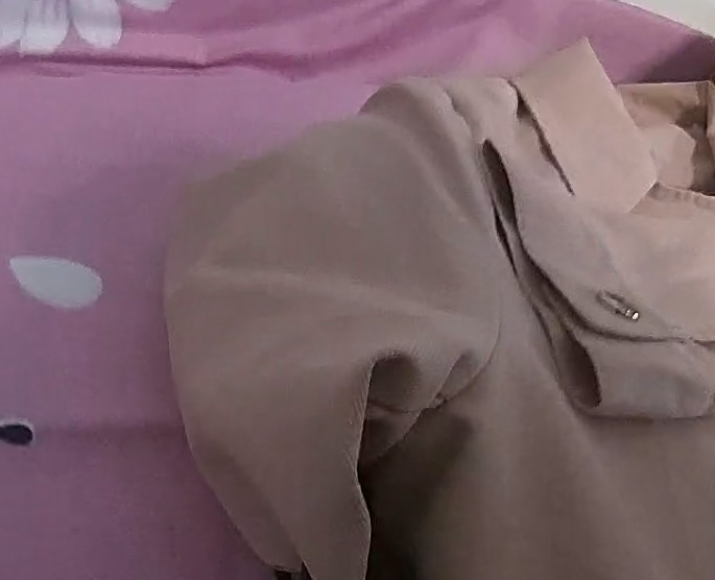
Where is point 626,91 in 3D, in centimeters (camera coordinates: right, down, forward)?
(17.4, -13.5, 38.5)

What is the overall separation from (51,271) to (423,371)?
14.3 cm

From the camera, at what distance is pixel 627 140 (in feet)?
0.953

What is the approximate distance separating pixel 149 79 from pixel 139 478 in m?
0.239

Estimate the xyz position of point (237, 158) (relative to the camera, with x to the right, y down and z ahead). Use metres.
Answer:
(-0.051, -0.058, 0.272)

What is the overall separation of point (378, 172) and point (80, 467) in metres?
0.118

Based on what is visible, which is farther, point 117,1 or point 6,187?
point 117,1

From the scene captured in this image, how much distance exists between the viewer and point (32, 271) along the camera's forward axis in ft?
0.673

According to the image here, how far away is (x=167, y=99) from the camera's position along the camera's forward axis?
0.307 metres

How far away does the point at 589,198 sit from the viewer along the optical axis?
264 mm

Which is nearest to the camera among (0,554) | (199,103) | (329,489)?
(329,489)

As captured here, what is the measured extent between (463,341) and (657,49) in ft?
1.395

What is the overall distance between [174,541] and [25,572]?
0.039 metres

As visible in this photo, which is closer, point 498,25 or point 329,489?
point 329,489

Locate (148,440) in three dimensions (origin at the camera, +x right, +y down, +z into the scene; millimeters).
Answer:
(-57, 40, 168)

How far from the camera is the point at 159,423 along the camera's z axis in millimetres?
173

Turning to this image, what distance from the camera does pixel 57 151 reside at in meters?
0.259

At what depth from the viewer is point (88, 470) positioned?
0.515 ft

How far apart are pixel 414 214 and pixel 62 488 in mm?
120

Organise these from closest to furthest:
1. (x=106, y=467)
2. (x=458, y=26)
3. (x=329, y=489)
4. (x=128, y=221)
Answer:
(x=329, y=489) < (x=106, y=467) < (x=128, y=221) < (x=458, y=26)

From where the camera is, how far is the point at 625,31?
0.437 meters

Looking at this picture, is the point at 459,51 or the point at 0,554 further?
the point at 459,51

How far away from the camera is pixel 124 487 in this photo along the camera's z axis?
0.511 feet
